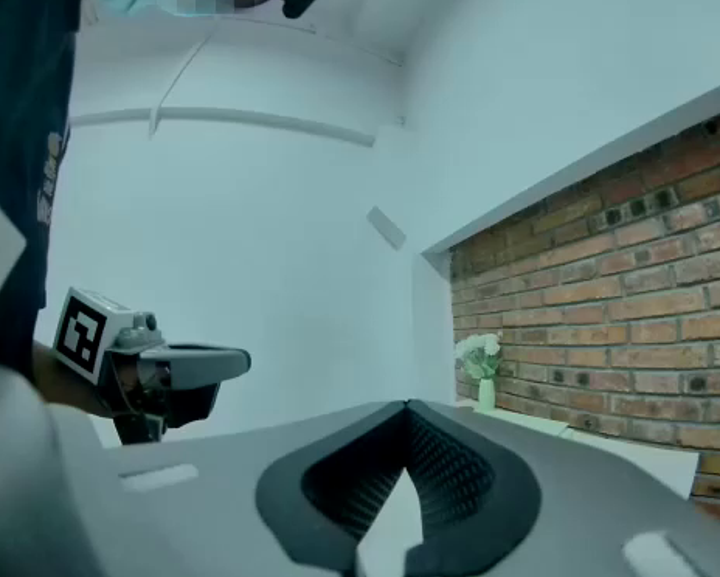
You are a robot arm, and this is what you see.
Q1. Is the spot at pixel x=534, y=380 more in the foreground than the spot at pixel x=585, y=314? (Y/N)
A1. N

Q2. Give me the depth of the spot at pixel x=405, y=135. Measure in cm. Round it.
A2. 118

Q3. Distance of the spot at pixel x=444, y=158 from camera < 200 centimeters? (Y/N)
A3. Y

Q4. What is the depth value of the spot at pixel x=461, y=283 (cm)? Round it.
A4. 96

Q5. What's the camera's distance to the spot at pixel x=323, y=362 (cm)? Round it.
A5. 98

Q6. Length of the straight line joining the spot at pixel x=405, y=135 and the spot at pixel x=461, y=283 (cm)? Round it.
A6. 90

Q7. Depth reading at the spot at pixel x=418, y=332 (cm)? Round it.
A7. 98

